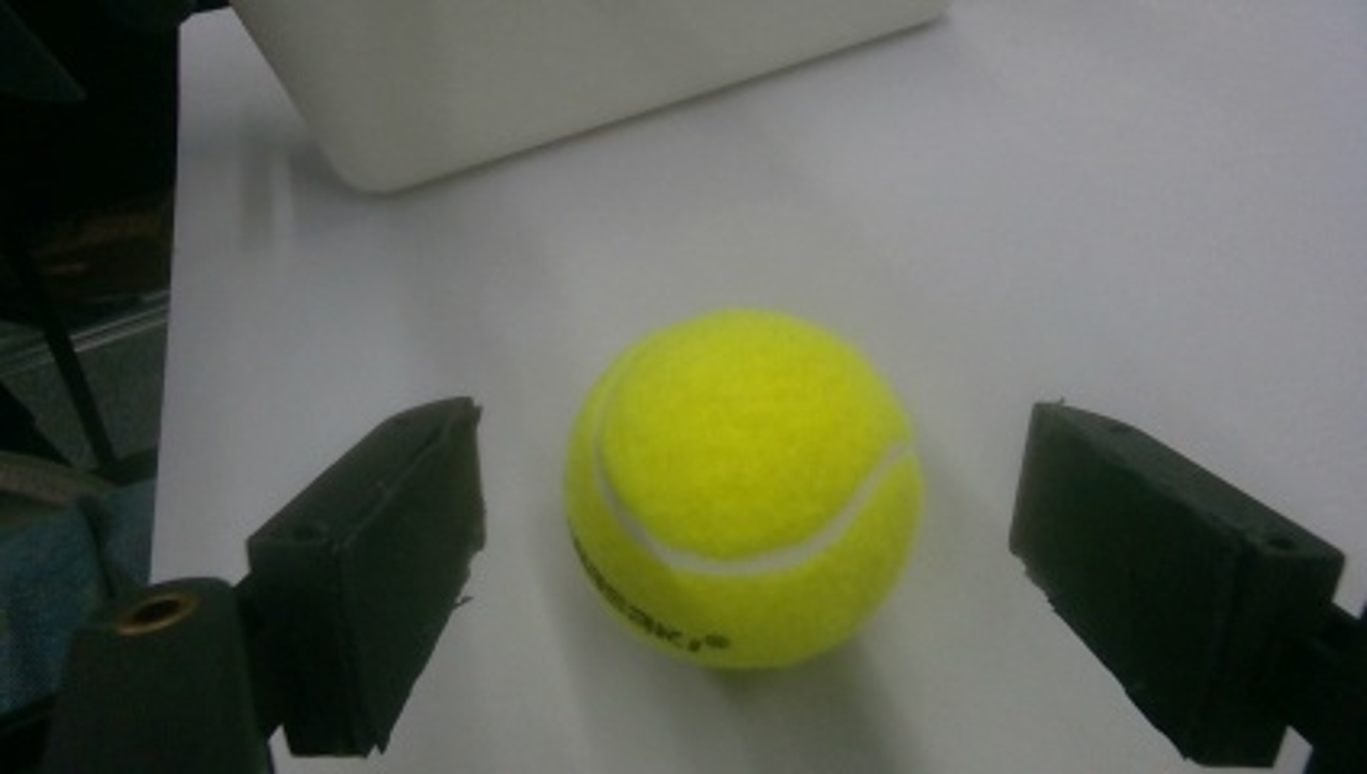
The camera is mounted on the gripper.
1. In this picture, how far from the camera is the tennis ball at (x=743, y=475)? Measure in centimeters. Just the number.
10.5
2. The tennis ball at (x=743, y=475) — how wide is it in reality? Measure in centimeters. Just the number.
5.9
